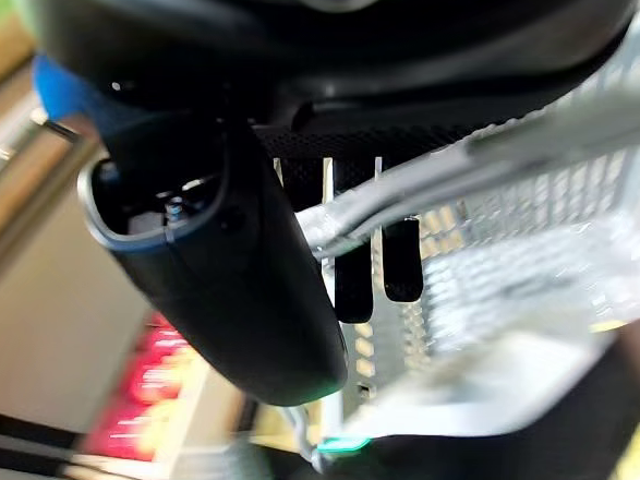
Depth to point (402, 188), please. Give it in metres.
0.081 m from the camera.
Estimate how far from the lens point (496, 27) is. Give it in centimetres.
Around 4.4 cm.
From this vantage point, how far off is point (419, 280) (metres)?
Its depth is about 0.137 m.
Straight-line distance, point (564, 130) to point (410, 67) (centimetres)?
It's about 5.4 cm.
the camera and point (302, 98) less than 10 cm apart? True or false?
true
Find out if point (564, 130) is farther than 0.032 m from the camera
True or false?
true
